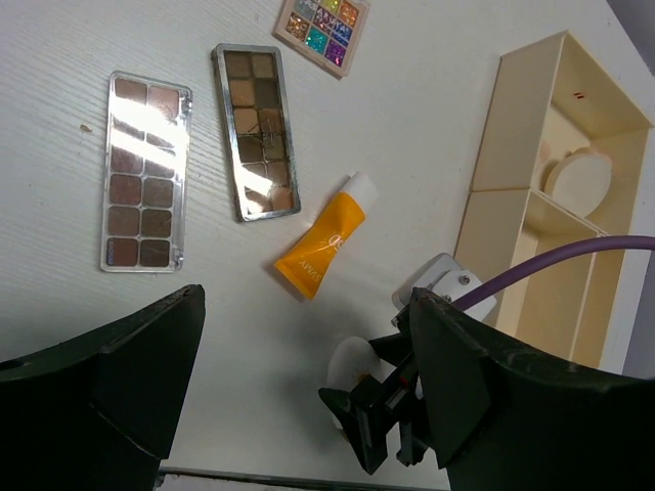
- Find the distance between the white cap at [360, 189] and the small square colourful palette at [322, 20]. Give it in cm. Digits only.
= 14.3
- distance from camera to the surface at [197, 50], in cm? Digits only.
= 28.6
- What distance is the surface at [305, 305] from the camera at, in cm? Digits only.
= 34.9
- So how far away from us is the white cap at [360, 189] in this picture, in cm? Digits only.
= 34.6
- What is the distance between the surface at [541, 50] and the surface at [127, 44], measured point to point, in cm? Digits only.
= 39.4
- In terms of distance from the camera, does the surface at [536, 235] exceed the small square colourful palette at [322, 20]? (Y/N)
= Y
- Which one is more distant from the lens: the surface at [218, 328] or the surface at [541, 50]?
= surface at [541, 50]
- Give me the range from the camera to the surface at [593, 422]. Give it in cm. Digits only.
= 5.0
